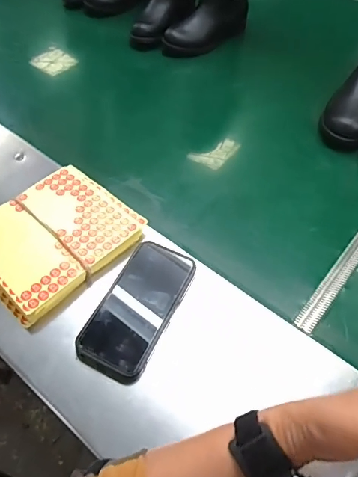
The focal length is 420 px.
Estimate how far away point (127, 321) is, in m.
0.47
